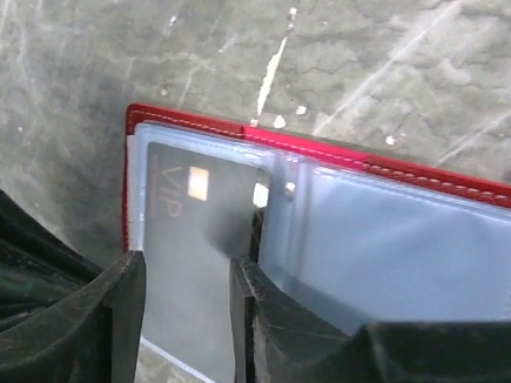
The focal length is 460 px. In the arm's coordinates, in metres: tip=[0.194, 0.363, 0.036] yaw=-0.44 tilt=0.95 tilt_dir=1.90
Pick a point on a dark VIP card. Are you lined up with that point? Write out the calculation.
Dark VIP card: pixel (204, 200)
Going straight down, the gripper lands at: (223, 248)
Gap right in the picture ≈ -0.009 m
Gap up in the picture ≈ 0.016 m
Picture right, in the arm's axes = (cos(yaw), sin(yaw)) = (cos(-0.44), sin(-0.44)) = (0.905, -0.426)
Picture up, in the arm's axes = (-sin(yaw), cos(yaw)) = (0.426, 0.905)
Move = gap right * picture right + gap up * picture up = -0.009 * (0.905, -0.426) + 0.016 * (0.426, 0.905) = (-0.001, 0.018) m
New position = tip + move = (0.194, 0.363) + (-0.001, 0.018) = (0.193, 0.381) m
Distance to move = sqrt((-0.001)^2 + 0.018^2) = 0.018 m
Lined up (within 0.02 m)? 0.018 < 0.02, so yes
